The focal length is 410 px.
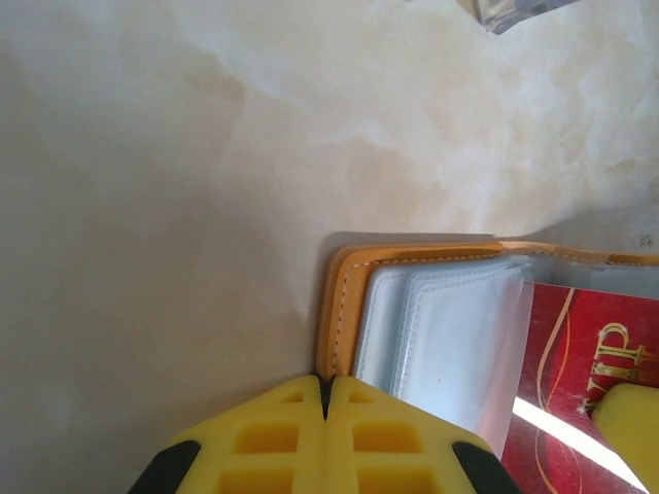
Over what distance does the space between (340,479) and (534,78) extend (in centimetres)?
10.9

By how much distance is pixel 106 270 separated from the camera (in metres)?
0.065

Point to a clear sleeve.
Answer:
(453, 350)

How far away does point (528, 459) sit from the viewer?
12.4cm

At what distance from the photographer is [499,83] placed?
102mm

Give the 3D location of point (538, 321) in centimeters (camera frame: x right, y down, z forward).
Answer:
(6.4, 2.1, 11.9)

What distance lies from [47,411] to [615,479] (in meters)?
0.143

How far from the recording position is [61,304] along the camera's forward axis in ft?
0.205

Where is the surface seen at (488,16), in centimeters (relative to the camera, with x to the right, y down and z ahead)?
(3.9, -5.4, 9.3)

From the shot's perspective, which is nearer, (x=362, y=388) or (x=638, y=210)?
(x=362, y=388)

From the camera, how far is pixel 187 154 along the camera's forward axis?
0.067 metres

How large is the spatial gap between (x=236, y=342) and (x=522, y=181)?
92mm

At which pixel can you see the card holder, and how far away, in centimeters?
(346,298), 8.7 centimeters

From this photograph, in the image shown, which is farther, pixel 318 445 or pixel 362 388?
pixel 362 388

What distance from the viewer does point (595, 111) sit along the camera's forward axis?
12.8cm

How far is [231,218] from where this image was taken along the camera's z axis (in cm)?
7.3

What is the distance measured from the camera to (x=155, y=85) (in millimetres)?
62

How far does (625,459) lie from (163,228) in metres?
0.131

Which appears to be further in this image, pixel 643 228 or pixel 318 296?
pixel 643 228
